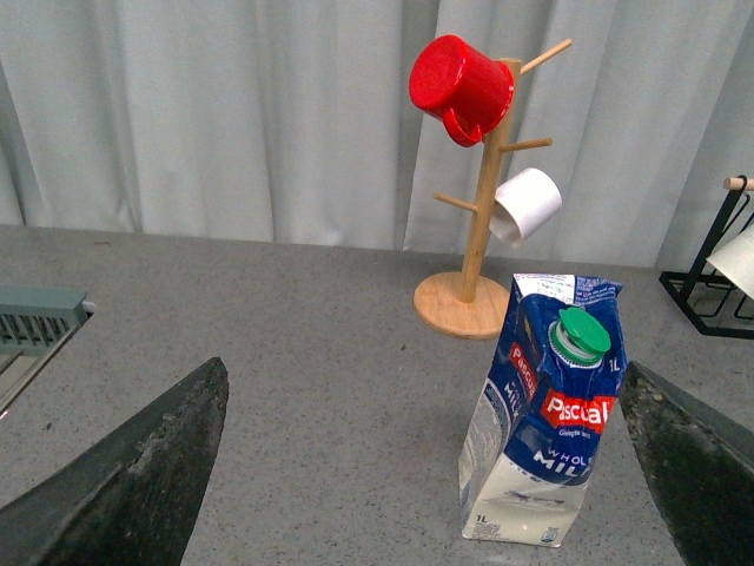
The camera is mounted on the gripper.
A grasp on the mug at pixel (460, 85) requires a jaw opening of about 3.7 in.
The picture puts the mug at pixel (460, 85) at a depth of 15.4 in.
